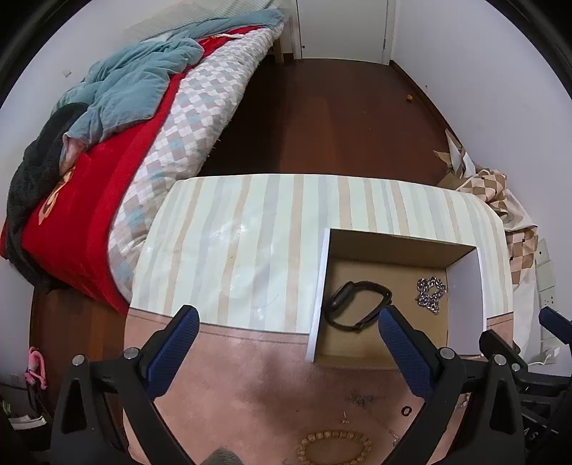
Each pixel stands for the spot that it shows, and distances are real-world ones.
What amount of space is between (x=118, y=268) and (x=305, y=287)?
287 mm

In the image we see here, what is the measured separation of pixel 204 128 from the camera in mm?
410

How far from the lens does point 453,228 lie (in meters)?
0.258

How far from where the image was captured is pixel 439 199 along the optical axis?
0.278m

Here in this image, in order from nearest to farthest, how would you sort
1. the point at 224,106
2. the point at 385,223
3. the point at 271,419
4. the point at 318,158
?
the point at 271,419 < the point at 385,223 < the point at 224,106 < the point at 318,158

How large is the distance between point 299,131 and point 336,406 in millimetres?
1120

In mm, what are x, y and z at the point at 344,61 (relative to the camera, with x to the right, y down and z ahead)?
(538, -1712, 1488)

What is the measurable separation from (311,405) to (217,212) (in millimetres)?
277

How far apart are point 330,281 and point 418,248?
10.5 cm

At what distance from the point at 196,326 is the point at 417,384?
4.14 inches

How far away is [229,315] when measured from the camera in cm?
24.0

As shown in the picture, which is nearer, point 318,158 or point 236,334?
point 236,334

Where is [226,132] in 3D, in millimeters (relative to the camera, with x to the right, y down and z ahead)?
(-336, -607, 1068)

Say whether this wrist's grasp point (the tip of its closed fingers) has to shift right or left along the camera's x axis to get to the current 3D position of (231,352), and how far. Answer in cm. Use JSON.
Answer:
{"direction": "left", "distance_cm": 6.4}

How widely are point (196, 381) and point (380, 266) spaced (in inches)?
10.32

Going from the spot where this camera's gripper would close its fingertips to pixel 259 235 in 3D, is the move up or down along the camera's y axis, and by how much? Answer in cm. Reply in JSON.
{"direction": "up", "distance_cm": 4.4}

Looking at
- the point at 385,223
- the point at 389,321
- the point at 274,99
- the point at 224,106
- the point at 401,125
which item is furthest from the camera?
the point at 274,99

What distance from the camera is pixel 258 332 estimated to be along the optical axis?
0.756 feet

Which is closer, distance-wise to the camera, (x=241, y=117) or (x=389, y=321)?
(x=389, y=321)

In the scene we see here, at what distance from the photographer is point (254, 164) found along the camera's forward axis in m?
0.944

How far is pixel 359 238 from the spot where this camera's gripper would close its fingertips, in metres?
0.109

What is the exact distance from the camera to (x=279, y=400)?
0.195 metres

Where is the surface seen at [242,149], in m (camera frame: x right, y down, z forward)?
(-0.222, -0.458, 0.994)

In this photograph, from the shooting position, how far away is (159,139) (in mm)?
364

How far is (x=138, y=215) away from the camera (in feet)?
0.965

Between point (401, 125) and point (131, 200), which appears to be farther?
point (401, 125)

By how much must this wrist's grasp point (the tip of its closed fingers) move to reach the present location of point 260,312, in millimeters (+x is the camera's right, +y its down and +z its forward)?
(-31, 44, 109)
